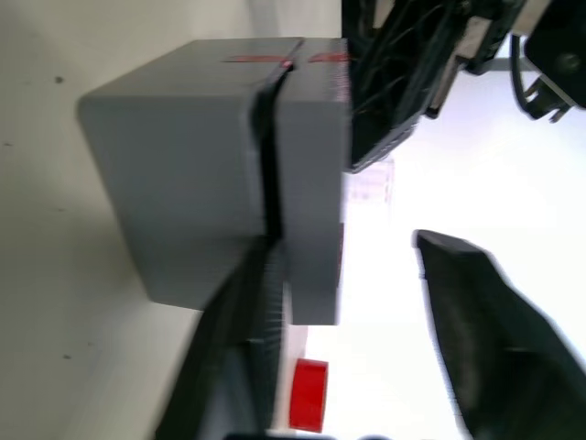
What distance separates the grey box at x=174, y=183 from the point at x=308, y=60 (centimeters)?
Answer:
about 5 cm
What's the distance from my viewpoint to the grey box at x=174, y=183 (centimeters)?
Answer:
about 9 cm
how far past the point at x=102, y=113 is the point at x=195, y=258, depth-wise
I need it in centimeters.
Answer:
about 2 cm
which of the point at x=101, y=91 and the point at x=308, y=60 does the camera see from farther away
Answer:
the point at x=308, y=60
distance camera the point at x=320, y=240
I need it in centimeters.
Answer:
about 9 cm
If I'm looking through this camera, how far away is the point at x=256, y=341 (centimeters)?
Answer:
about 6 cm
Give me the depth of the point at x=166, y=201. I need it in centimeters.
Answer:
about 9 cm
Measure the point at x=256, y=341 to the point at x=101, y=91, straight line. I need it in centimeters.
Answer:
about 7 cm
